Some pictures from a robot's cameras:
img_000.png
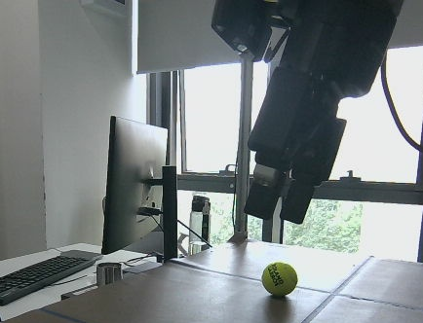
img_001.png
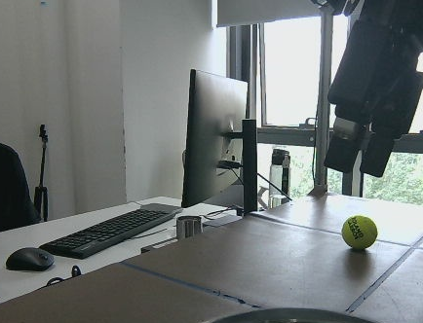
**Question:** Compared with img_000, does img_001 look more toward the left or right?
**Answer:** left

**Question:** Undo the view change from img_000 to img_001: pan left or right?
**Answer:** right

